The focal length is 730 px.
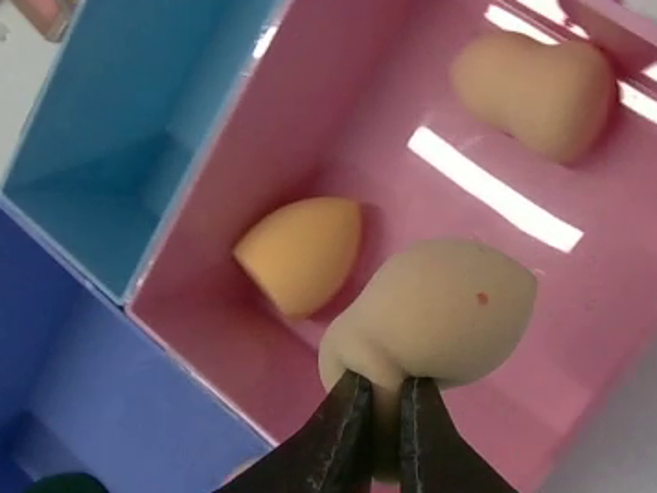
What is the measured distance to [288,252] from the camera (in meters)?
0.271

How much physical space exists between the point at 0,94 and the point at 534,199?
11.14 inches

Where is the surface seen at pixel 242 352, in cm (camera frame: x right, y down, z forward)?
(-3.2, 4.0, 27.5)

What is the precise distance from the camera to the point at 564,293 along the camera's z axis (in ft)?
0.839

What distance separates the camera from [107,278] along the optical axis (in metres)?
0.273

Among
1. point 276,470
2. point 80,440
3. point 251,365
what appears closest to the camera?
point 276,470

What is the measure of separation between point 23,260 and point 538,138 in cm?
22.3

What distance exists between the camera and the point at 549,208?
25.8cm

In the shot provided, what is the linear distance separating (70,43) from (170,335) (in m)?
0.111

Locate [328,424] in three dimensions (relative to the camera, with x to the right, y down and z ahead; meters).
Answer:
(0.000, 0.027, 0.108)

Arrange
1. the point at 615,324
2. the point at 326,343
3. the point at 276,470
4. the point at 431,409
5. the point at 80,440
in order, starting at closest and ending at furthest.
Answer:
the point at 276,470 < the point at 431,409 < the point at 326,343 < the point at 615,324 < the point at 80,440

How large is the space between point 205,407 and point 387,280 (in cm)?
21.2

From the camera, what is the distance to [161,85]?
320 millimetres

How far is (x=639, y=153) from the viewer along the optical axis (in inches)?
9.53

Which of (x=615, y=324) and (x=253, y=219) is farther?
(x=253, y=219)

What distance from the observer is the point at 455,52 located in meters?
0.273

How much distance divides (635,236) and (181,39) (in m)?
0.198

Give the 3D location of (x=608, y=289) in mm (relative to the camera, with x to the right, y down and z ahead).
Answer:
(100, 15, 248)

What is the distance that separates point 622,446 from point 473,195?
10.8cm

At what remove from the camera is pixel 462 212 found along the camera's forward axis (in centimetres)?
27.4

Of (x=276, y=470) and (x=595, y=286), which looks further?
(x=595, y=286)

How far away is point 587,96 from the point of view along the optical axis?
0.222 meters

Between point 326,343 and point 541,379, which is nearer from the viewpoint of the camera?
point 326,343
